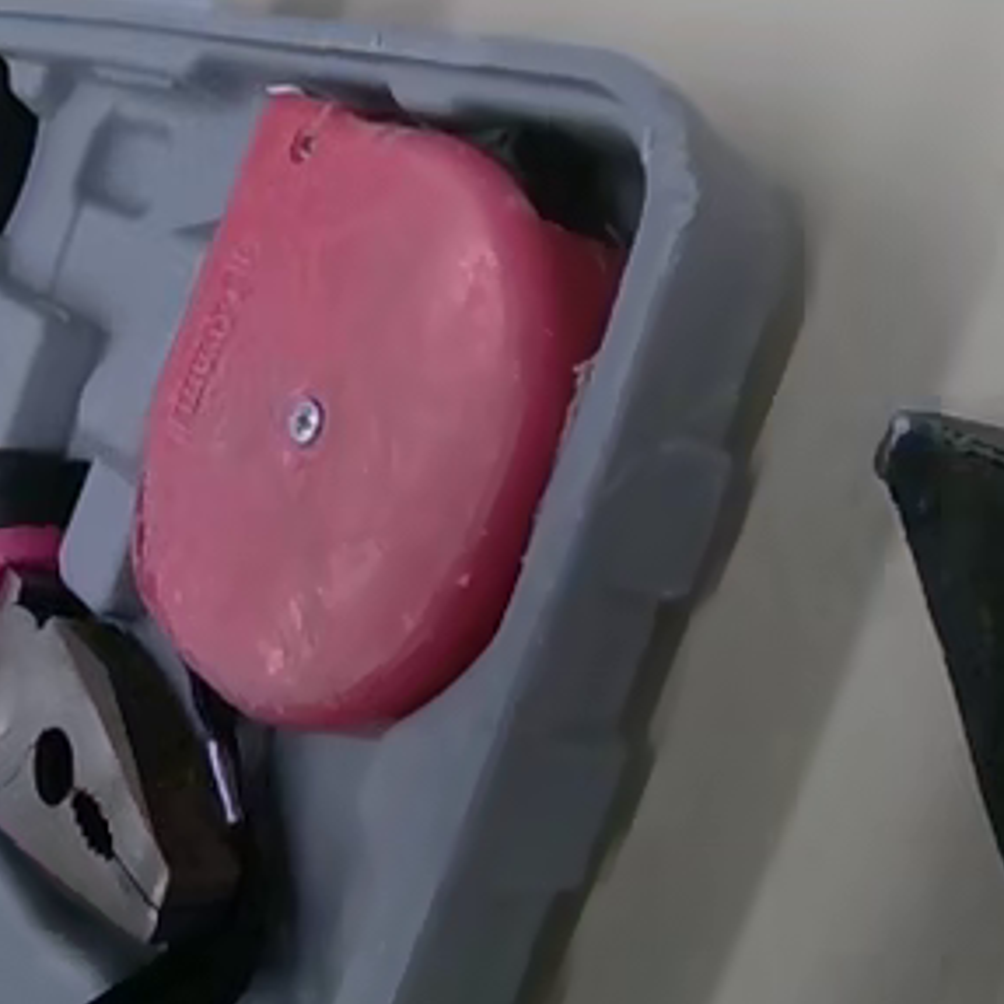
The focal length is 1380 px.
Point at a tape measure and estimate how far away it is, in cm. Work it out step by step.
Location: (348, 425)
Opposite edges: (253, 719), (457, 135)
Span in pixels = √((457 - 253)² + (719 - 135)²) = 619 px
Actual span ≈ 5.7 cm
Depth = focal length · actual span / span in pixels = 1380 · 5.7 / 619 = 12.7 cm
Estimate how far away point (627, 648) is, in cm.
11.0
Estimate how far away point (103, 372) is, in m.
0.186
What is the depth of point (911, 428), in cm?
9.9
